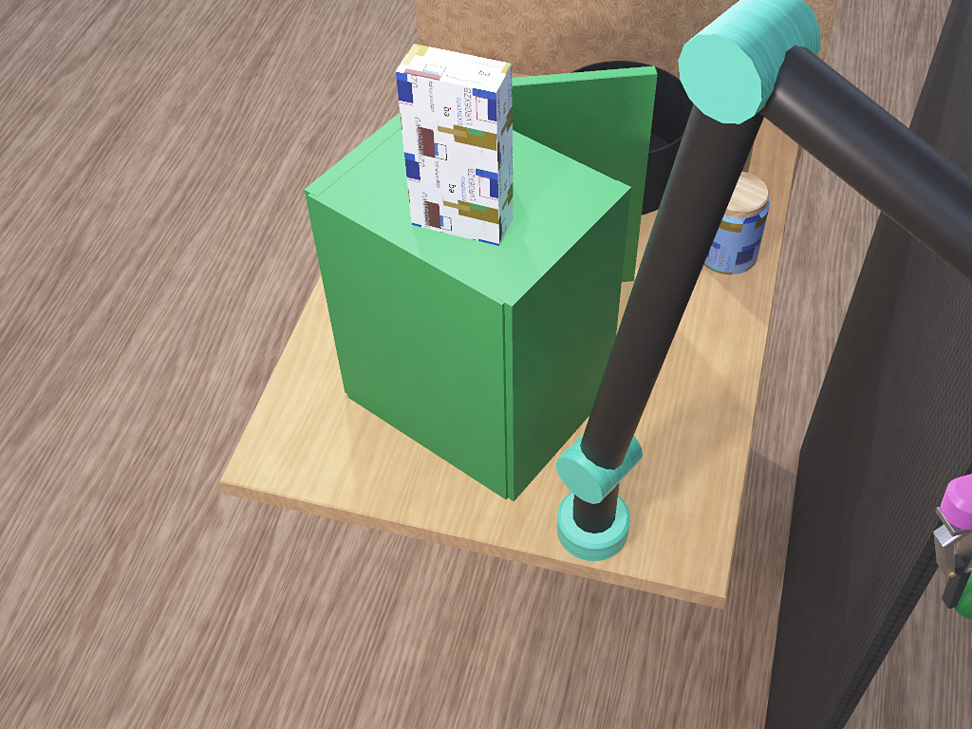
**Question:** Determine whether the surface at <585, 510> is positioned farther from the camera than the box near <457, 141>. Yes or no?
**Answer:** yes

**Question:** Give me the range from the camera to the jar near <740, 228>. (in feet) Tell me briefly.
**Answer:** Roughly 4.7 ft.

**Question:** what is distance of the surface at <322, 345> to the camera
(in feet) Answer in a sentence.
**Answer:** The depth is 4.8 ft.

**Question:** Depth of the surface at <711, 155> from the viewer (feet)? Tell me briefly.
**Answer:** Roughly 2.5 ft from the viewpoint.

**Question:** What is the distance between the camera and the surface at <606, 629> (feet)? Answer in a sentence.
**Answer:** Its depth is about 7.0 ft.

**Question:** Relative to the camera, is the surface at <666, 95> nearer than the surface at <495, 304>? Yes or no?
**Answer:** no

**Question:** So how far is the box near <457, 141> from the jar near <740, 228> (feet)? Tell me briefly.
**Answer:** Close to 1.8 ft.

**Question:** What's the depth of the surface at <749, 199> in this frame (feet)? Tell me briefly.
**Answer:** About 4.7 ft from the camera.

